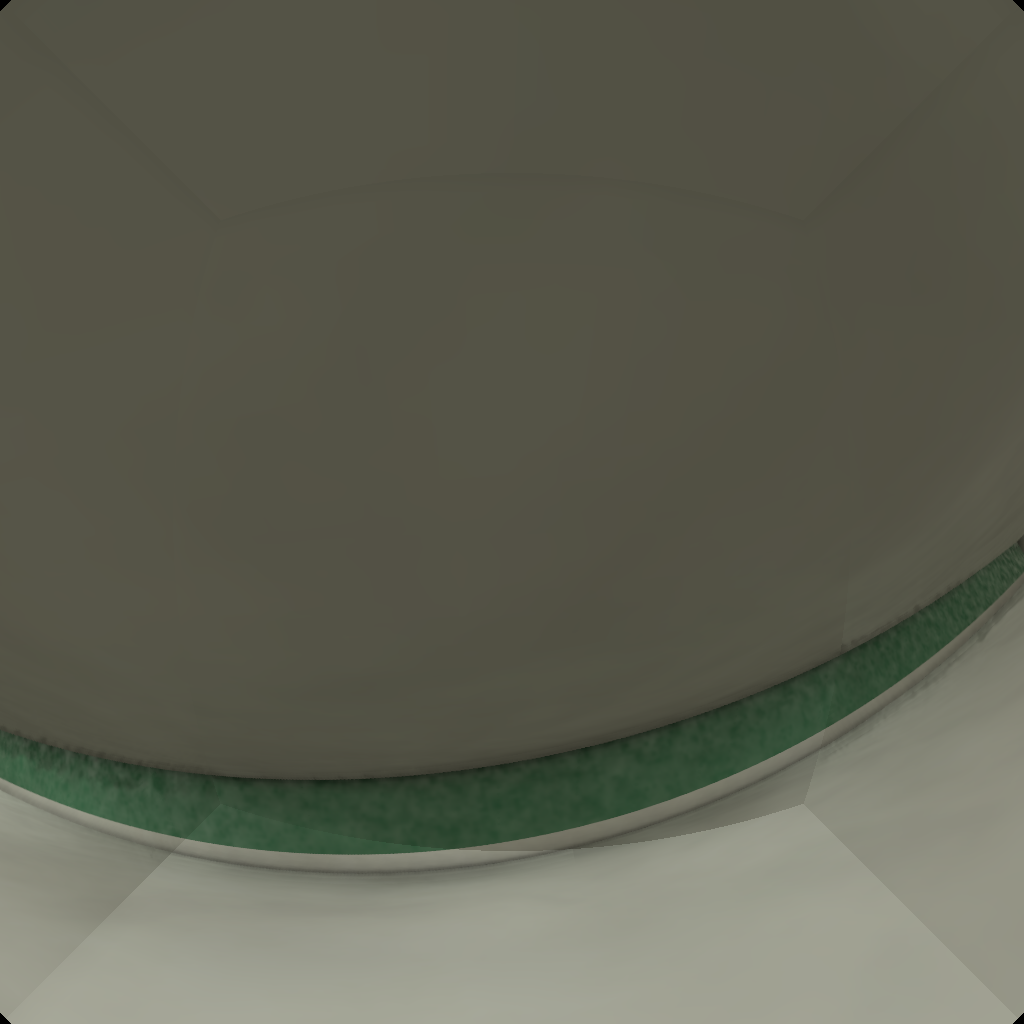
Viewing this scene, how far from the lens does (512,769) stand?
928mm

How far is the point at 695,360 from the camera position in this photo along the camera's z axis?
0.119m

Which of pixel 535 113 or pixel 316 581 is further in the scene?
pixel 316 581

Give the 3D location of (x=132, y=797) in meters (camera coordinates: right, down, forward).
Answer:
(-1.113, 0.837, 0.708)

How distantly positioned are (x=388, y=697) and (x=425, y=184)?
346 millimetres

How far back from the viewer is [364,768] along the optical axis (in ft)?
2.324

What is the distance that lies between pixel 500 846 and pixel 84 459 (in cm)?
107.7

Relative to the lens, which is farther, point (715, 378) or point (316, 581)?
point (316, 581)

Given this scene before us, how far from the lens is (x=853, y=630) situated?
2.356ft

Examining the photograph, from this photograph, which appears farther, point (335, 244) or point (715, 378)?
point (715, 378)

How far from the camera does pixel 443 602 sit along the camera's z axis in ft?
0.679

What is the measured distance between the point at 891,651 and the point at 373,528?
5.878ft

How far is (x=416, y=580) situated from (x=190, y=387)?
12.3 centimetres

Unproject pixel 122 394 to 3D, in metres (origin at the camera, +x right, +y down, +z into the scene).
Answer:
(-0.112, -0.034, 0.085)

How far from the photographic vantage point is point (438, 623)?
225 millimetres

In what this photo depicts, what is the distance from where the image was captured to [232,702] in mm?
299

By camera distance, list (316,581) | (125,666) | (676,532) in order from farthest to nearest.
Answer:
(125,666) > (676,532) > (316,581)

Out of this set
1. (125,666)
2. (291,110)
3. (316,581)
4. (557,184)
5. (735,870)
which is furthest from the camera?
(735,870)

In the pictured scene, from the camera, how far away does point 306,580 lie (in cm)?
17.2

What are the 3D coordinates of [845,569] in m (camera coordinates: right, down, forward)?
(0.323, 0.056, 0.329)

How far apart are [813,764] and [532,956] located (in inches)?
35.11

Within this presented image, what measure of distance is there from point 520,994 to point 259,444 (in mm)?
350

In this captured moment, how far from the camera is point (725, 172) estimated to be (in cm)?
7.3
